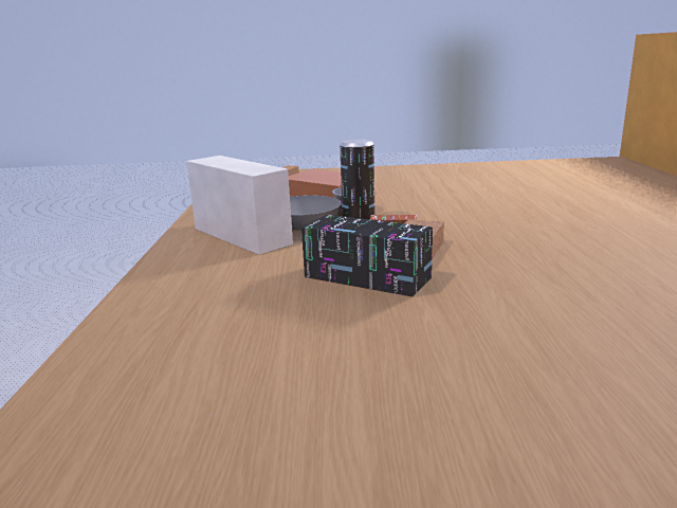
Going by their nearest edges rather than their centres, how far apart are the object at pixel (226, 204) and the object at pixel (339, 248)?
approximately 9 cm
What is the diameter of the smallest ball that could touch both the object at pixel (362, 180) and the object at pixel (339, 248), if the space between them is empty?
approximately 15 cm
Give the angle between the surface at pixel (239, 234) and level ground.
approximately 90 degrees
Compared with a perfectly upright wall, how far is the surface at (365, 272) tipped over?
approximately 0 degrees
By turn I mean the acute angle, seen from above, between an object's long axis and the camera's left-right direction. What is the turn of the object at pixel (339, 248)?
approximately 29 degrees
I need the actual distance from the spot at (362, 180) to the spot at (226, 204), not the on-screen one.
approximately 21 cm
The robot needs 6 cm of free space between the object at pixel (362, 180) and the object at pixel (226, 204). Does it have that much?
yep
